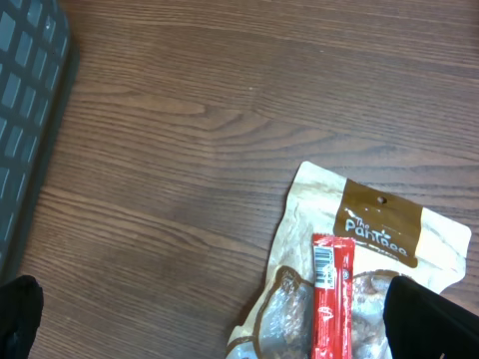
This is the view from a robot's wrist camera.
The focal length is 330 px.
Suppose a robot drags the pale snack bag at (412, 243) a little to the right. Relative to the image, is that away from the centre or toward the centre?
away from the centre
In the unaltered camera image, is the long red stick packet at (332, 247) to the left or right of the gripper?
right
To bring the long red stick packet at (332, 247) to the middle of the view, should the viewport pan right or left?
right
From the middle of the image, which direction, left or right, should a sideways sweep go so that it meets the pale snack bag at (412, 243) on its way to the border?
right
